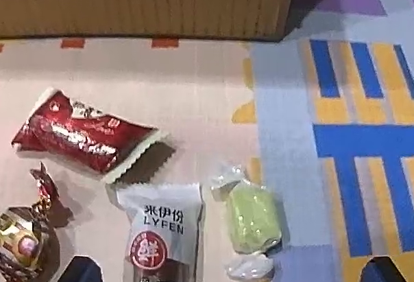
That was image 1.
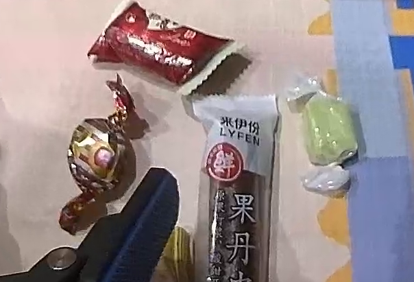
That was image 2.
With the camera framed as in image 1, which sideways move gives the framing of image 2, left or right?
left

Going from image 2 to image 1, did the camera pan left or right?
right

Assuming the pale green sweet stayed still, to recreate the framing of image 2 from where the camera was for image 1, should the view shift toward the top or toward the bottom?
toward the bottom

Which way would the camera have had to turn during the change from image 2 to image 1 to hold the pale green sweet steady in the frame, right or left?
left

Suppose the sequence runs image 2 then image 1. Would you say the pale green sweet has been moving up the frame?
no

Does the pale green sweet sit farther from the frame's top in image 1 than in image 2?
yes

